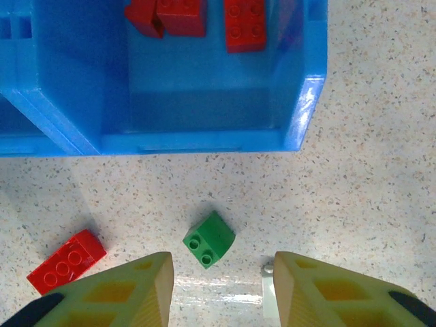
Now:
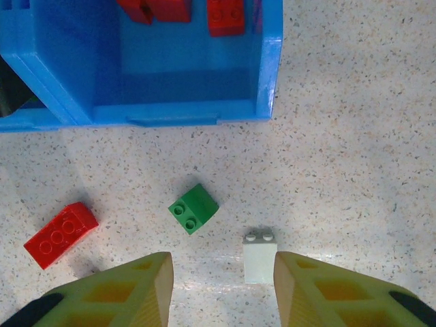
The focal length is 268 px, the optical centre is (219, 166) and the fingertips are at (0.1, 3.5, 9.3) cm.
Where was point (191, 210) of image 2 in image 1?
[207, 242]
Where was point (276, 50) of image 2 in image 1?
[317, 88]
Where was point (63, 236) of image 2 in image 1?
[68, 268]
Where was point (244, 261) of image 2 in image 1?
[262, 294]
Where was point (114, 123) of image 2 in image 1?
[124, 153]
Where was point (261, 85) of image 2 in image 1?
[294, 120]
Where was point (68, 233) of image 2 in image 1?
[74, 264]
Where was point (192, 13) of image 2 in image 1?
[207, 26]
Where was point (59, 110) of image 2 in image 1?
[65, 143]
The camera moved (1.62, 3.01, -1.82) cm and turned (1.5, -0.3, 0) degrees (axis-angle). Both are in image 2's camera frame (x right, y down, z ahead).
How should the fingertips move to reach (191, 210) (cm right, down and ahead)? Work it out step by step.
Same point in image 1: (207, 242)
Lens distortion: small
Corrected for the turn = (207, 242) rotated by (-1.5, 0.3, 0) degrees = (208, 250)
Parallax in y = 250 - 210 = 40 px
Pixels from centre = 250 - 166 = 84 px
Depth = (focal length * move down - pixels from centre * move ahead) / parallax = (268 * 3.01 - 84 * (-1.82)) / 40 = (806.68 - (-152.88)) / 40 = 959.56 / 40 = 24.0 cm
Right of the camera = (x - centre x) * depth / focal length = (191 - 219) * 24.0 / 268 = -2.5 cm
Down from the camera = (y - centre y) * depth / focal length = (210 - 166) * 24.0 / 268 = 3.9 cm
From the fingertips = (right, down, depth) - fingertips = (-2.5, 3.9, 24.0) - (0.1, 3.5, 9.3) = (-2.6, 0.4, 14.7) cm
Between the fingers? no
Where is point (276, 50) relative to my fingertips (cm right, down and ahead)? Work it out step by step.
Same point in image 1: (317, 88)
Lens distortion: small
Corrected for the turn = (317, 88) rotated by (-1.5, 0.3, 0) degrees = (318, 95)
Parallax in y = 95 - 50 = 45 px
Pixels from centre = 95 - 166 = -71 px
Depth = (focal length * move down - pixels from centre * move ahead) / parallax = (268 * 3.01 - (-71) * (-1.82)) / 45 = (806.68 - 129.22) / 45 = 677.46 / 45 = 15.1 cm
Right of the camera = (x - centre x) * depth / focal length = (276 - 219) * 15.1 / 268 = 3.2 cm
Down from the camera = (y - centre y) * depth / focal length = (50 - 166) * 15.1 / 268 = -6.5 cm
From the fingertips = (right, down, depth) - fingertips = (3.2, -6.5, 15.1) - (0.1, 3.5, 9.3) = (3.1, -10.0, 5.8) cm
Between the fingers? no
